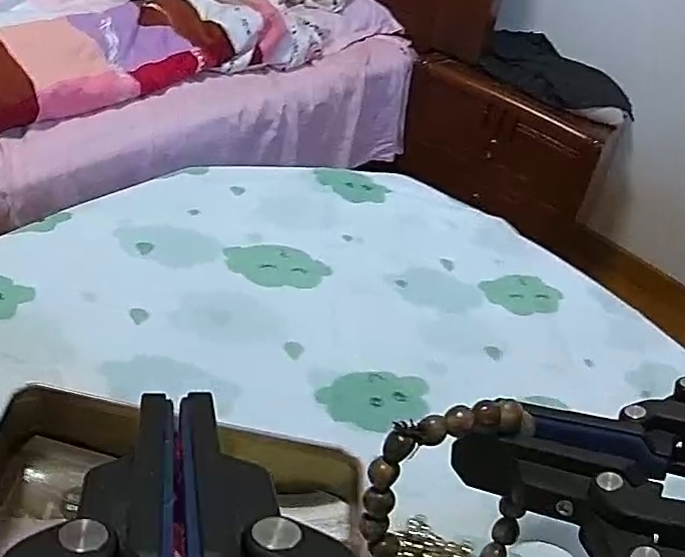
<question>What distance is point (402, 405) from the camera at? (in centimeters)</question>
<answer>34.1 centimeters.</answer>
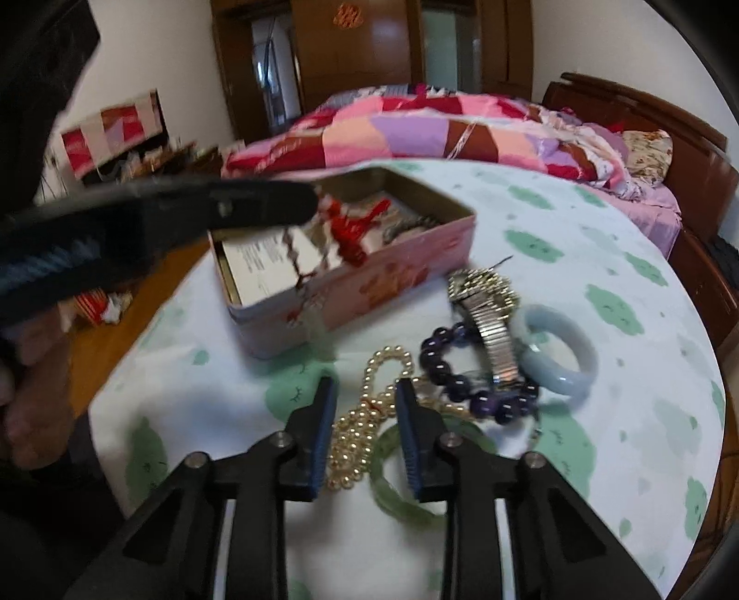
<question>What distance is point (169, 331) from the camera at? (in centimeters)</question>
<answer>19.3 centimeters.</answer>
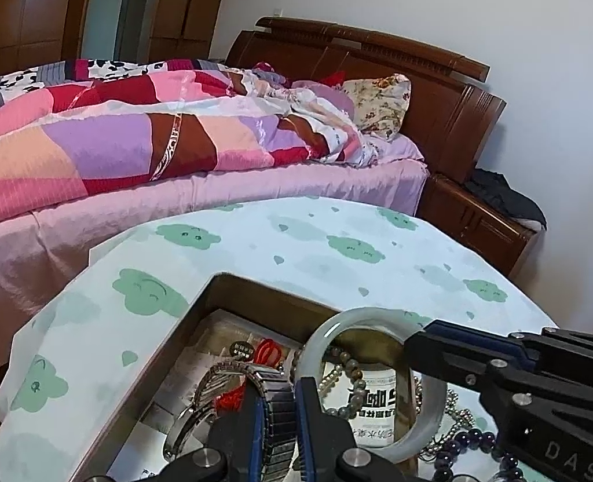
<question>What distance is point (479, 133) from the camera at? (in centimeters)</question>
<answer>145.7 centimeters.</answer>
